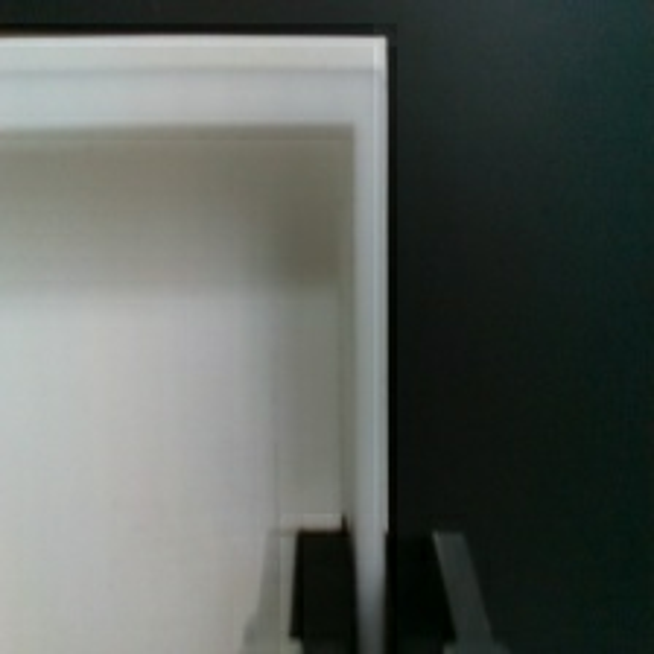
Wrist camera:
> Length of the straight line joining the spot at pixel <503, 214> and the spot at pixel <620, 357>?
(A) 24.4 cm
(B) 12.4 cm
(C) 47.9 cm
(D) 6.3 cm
(D) 6.3 cm
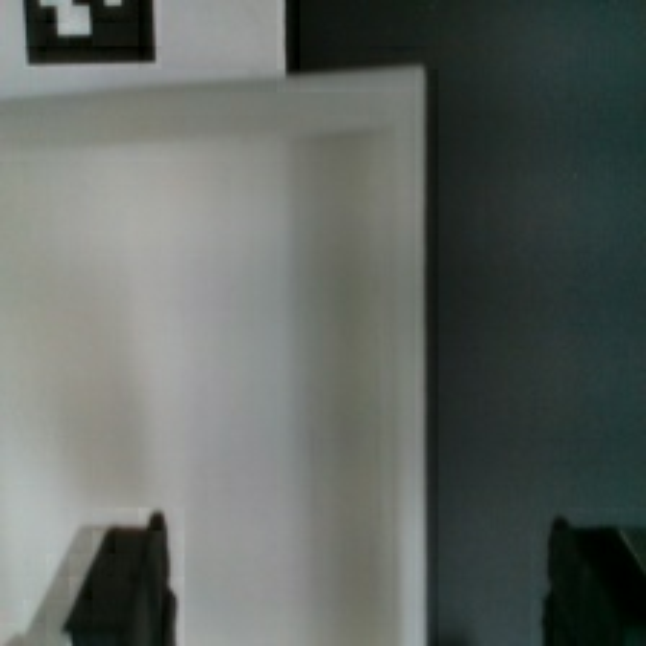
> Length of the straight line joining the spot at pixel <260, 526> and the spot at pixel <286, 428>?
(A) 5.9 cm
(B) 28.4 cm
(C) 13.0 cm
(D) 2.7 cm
(D) 2.7 cm
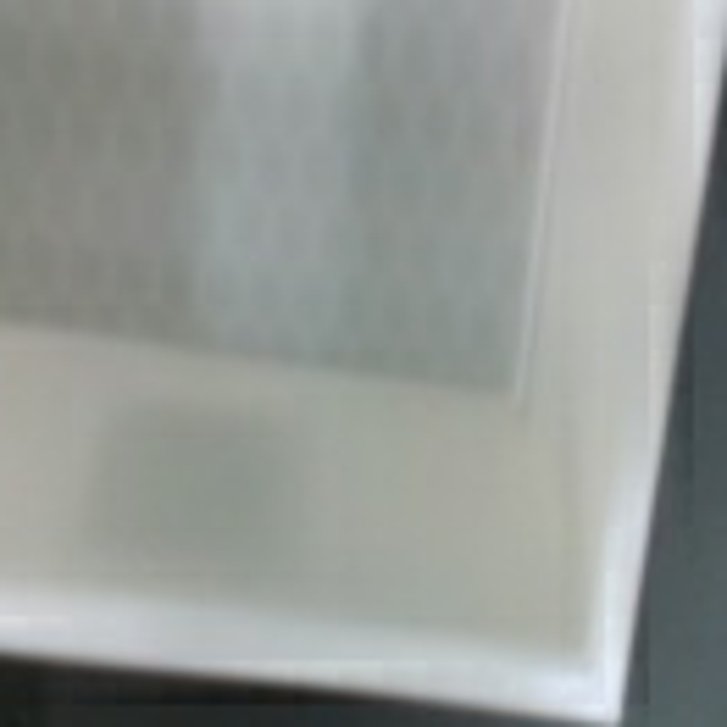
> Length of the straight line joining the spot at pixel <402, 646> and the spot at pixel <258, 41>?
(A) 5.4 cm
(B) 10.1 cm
(A) 5.4 cm
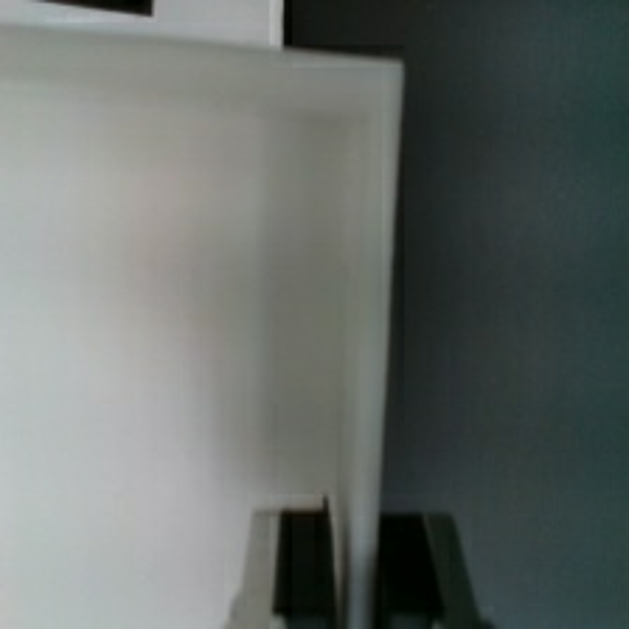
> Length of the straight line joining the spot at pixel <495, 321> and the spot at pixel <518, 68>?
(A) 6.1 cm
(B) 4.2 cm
(A) 6.1 cm
